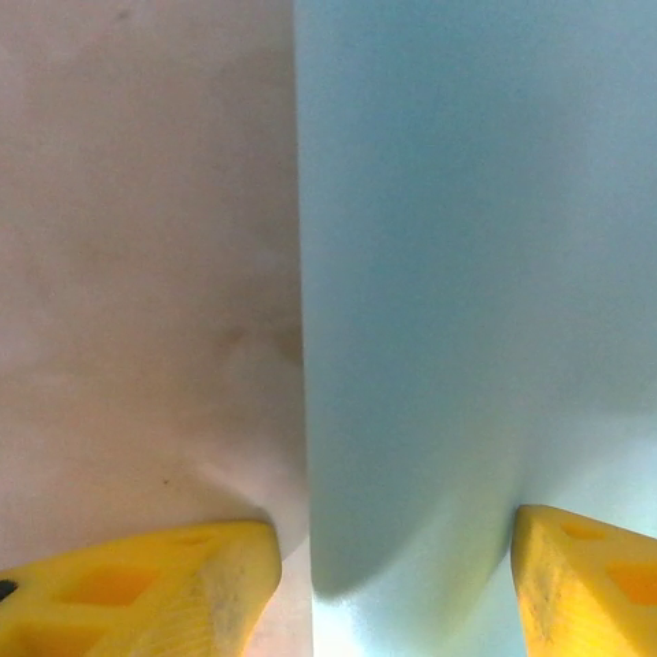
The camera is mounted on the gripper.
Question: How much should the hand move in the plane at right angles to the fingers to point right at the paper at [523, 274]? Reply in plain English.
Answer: Needs 0.018 metres right and 0.049 metres up to point at the paper.

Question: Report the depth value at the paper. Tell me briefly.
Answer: Roughly 0.068 metres.

